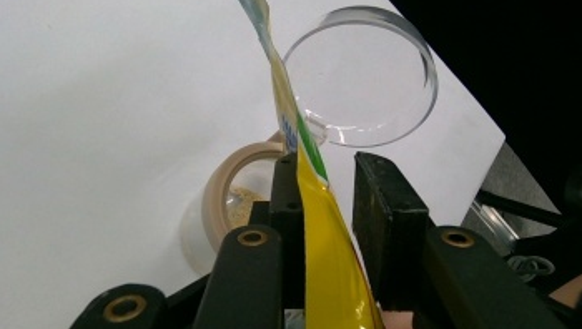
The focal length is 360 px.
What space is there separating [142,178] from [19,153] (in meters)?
0.077

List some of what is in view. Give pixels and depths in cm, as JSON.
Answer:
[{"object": "bag", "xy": [330, 270], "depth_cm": 7.6}]

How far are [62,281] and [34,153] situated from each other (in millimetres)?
87

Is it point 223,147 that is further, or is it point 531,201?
point 531,201

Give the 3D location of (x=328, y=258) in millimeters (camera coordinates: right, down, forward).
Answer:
(8, 21, 78)

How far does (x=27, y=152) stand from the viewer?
240mm

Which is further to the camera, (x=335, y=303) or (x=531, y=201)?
(x=531, y=201)

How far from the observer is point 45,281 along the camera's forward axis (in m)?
0.221

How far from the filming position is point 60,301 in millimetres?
220

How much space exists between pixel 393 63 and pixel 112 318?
0.529ft

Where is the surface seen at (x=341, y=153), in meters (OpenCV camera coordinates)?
(0.050, -0.010, 0.352)

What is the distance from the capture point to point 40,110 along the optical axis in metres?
0.252

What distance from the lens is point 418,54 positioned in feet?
0.539

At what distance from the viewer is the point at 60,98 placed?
0.261m

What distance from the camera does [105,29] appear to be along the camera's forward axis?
29.2 cm

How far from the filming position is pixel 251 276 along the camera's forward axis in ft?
0.207

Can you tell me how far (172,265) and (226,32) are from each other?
215 millimetres

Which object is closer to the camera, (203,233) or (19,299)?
(19,299)
